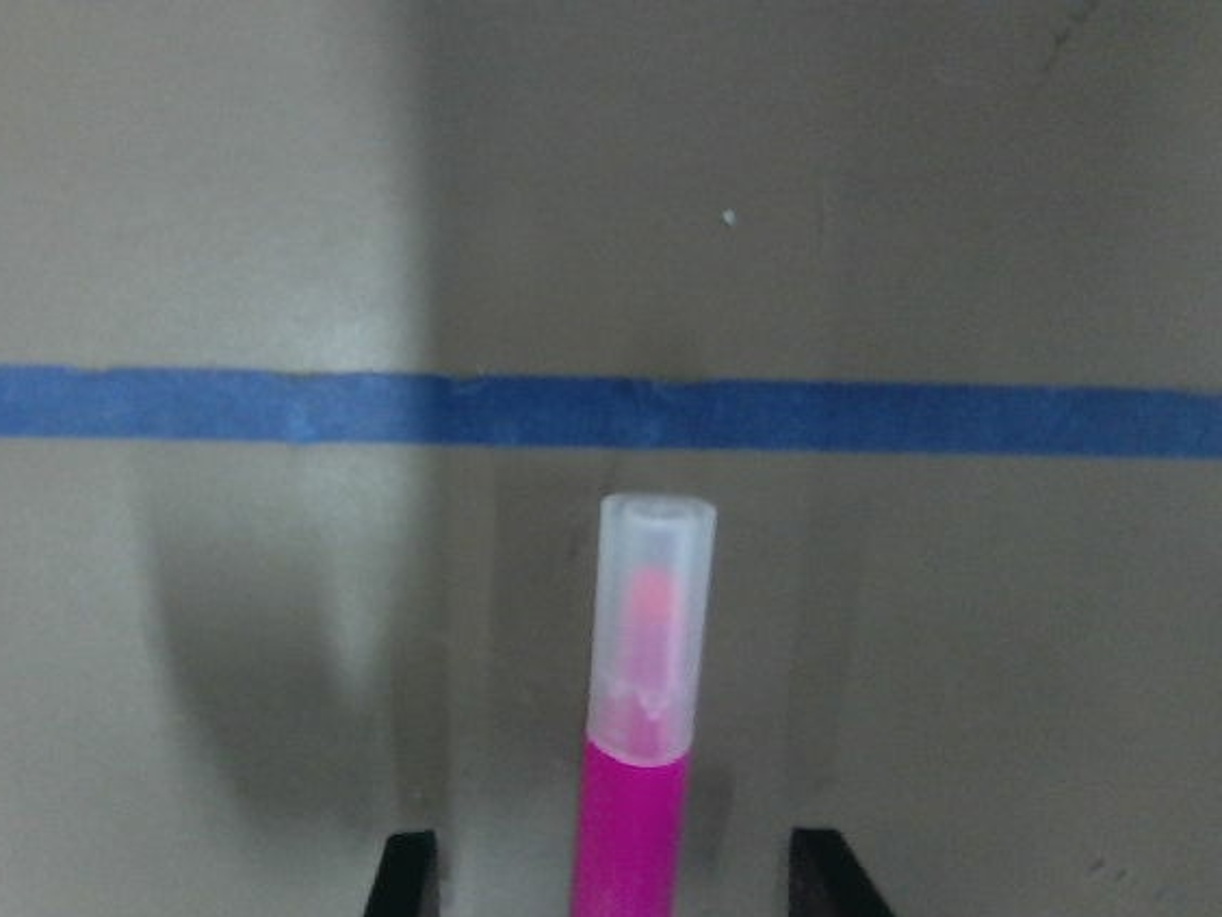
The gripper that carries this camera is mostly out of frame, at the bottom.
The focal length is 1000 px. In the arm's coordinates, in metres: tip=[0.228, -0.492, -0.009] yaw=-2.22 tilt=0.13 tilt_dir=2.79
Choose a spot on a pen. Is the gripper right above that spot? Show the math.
Pen: pixel (655, 536)
Spot straight below the gripper: (612, 884)
Error right in the image ≈ 0.004 m
Error up in the image ≈ 0.059 m
Image right, in the arm's axes = (cos(yaw), sin(yaw)) = (cos(-2.22), sin(-2.22)) = (-0.605, -0.797)
Image up, in the arm's axes = (-sin(yaw), cos(yaw)) = (0.797, -0.605)
Move = error right * image right + error up * image up = 0.004 * (-0.605, -0.797) + 0.059 * (0.797, -0.605) = (0.045, -0.039) m
Goal = tip + move = (0.228, -0.492) + (0.045, -0.039) = (0.273, -0.531) m
Length of the move = sqrt(0.045^2 + (-0.039)^2) = 0.060 m
Lined up (within 0.02 m)? 0.060 >= 0.02, so no
